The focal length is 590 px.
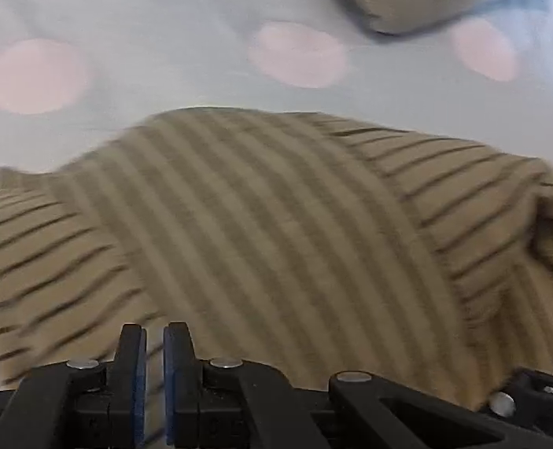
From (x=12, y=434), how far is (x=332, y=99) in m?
0.35

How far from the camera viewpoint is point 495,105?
1.429 ft

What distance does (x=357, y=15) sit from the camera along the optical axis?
0.45 meters

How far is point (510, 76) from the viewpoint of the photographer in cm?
46.1

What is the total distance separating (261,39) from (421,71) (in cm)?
12.7

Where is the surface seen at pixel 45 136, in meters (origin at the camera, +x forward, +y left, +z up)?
(0.328, 0.138, 0.053)

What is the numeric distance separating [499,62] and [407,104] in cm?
12.7

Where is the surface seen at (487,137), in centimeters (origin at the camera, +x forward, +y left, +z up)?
(41.6, -16.0, 6.3)

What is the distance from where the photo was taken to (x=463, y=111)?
42.3cm

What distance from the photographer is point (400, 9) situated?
0.41 meters

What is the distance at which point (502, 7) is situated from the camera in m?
0.51

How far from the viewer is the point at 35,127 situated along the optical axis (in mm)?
329

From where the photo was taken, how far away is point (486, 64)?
0.46m

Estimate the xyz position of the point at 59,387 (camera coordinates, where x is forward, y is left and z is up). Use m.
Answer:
(0.092, 0.036, -0.028)

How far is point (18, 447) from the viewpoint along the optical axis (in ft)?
0.22
